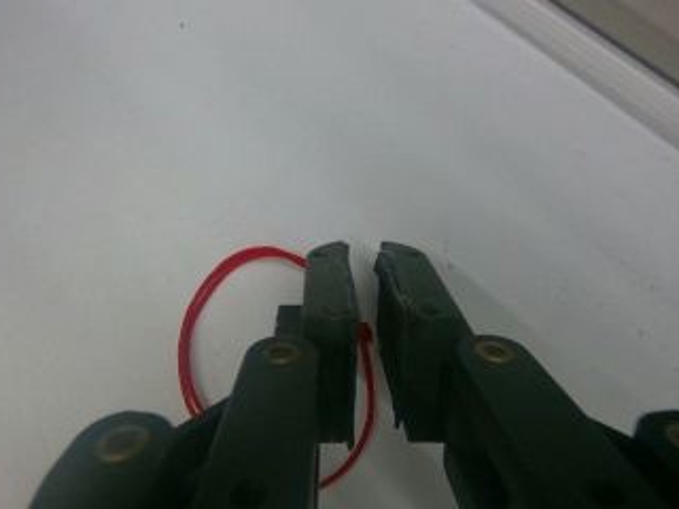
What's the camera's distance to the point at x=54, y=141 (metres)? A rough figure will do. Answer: 0.13
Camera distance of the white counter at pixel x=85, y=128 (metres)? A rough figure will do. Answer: 0.13
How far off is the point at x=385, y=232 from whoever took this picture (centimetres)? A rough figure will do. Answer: 12
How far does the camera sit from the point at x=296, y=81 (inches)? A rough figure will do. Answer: 5
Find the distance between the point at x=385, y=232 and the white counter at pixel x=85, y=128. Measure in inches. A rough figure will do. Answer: 4
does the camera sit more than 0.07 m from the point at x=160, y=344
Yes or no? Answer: yes
